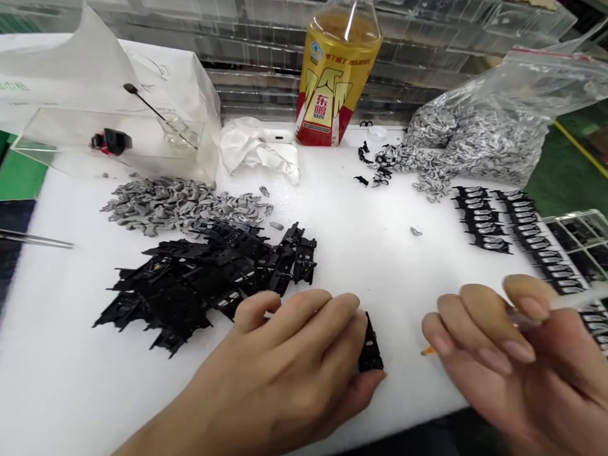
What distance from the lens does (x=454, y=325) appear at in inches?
4.62

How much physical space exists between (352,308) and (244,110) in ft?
1.209

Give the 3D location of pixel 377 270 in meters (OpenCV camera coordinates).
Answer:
(0.079, 0.061, 0.209)

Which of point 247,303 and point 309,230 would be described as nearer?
point 247,303

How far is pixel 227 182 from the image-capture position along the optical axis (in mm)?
234

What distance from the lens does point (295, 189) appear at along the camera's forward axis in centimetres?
24.1

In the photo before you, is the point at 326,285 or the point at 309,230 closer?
the point at 326,285

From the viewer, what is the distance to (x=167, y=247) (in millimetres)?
181

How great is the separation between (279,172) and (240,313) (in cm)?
19.2

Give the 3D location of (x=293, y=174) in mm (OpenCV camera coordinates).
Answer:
(-11, -84, 238)

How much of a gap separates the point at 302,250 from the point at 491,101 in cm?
33.9

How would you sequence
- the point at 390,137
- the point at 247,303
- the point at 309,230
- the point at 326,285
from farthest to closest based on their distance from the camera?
1. the point at 390,137
2. the point at 309,230
3. the point at 326,285
4. the point at 247,303

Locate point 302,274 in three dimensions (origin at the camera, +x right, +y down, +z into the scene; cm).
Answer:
(-0.1, 5.7, 18.6)

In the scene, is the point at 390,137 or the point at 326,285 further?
the point at 390,137

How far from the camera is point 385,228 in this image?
0.228 m

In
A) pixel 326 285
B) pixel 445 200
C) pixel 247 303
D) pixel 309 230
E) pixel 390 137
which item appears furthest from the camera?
pixel 390 137

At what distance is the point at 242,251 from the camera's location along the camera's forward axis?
180mm

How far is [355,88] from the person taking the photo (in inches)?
7.87

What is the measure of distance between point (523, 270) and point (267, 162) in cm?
34.8

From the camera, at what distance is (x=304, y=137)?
0.271 metres

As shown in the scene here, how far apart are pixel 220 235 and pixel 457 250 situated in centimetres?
25.8

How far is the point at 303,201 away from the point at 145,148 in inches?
5.85

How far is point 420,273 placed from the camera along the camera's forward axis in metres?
0.211
